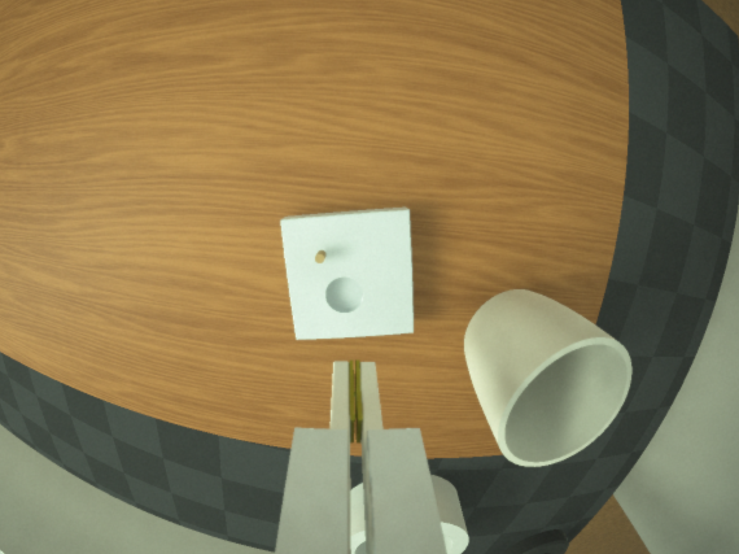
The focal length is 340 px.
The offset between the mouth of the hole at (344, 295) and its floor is 0.6 cm.
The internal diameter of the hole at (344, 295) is 2.0 cm.
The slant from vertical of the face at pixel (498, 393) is 0 degrees.
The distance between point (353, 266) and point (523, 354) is 9.3 cm.
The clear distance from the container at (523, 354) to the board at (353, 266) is 3.3 cm.
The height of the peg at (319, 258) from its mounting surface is 0.9 cm.
